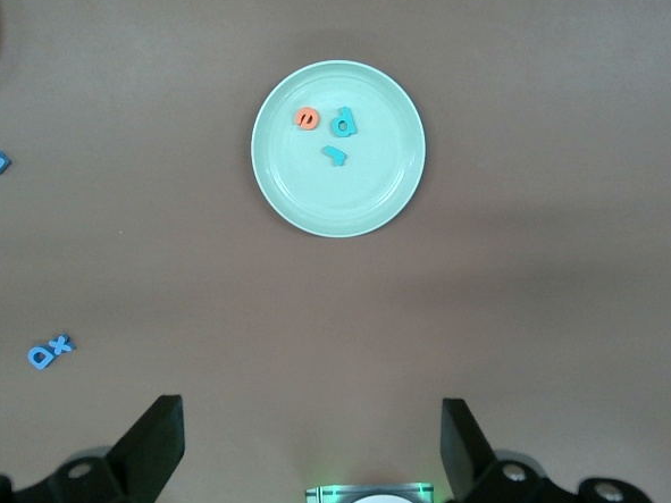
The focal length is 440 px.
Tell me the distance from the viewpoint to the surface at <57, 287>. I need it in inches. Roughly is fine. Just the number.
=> 23
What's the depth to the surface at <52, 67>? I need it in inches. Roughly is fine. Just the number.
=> 20
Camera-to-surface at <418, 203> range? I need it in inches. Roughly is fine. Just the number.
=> 21
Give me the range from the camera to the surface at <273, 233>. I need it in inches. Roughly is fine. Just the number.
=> 22
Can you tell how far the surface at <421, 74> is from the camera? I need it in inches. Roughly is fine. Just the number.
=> 20
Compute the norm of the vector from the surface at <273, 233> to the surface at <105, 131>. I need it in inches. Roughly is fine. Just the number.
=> 9
